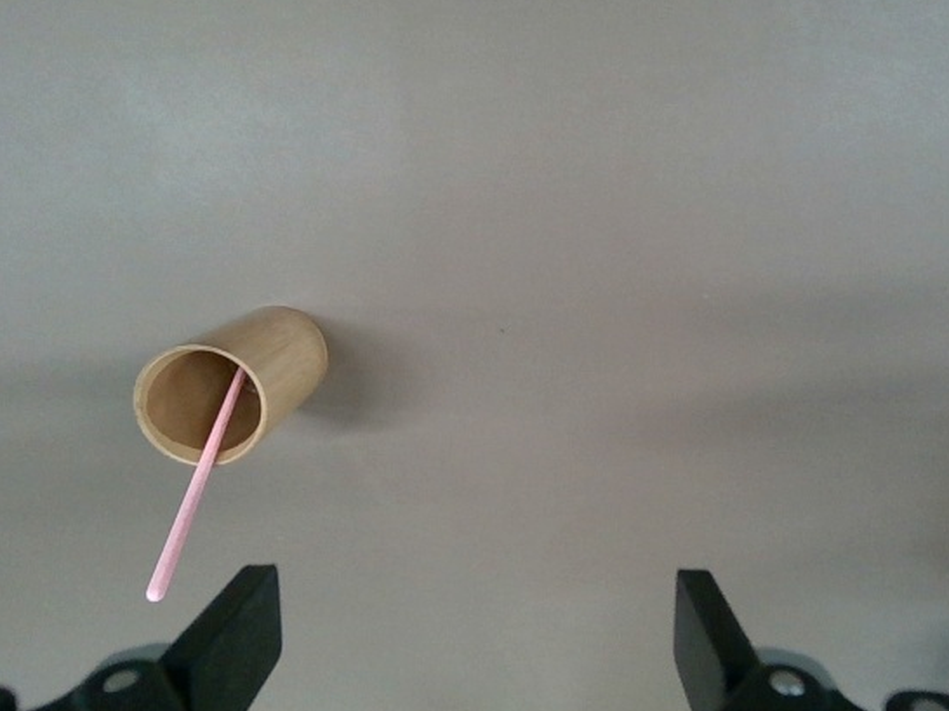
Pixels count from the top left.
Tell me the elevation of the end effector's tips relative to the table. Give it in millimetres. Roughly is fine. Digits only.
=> 365
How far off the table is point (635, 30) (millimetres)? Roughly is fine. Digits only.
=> 0
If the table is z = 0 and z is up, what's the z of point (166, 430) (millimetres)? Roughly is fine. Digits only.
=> 110
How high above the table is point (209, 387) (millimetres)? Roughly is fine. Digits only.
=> 52
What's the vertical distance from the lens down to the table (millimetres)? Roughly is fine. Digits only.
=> 510
